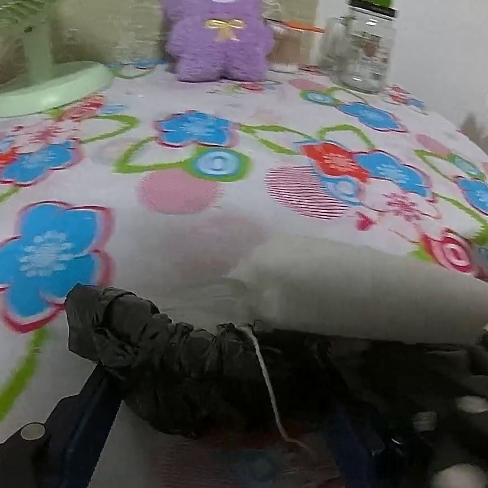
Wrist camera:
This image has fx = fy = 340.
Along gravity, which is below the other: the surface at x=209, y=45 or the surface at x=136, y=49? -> The surface at x=136, y=49.
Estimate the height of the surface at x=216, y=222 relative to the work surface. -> 0.0 cm.
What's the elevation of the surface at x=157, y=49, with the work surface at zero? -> 1.8 cm.
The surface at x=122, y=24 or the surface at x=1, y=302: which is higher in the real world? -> The surface at x=122, y=24.
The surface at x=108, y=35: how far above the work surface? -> 5.1 cm.
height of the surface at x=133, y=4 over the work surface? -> 10.1 cm.
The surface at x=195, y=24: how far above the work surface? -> 7.4 cm.
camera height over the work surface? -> 12.9 cm.
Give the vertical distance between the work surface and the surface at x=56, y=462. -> 5.1 cm.
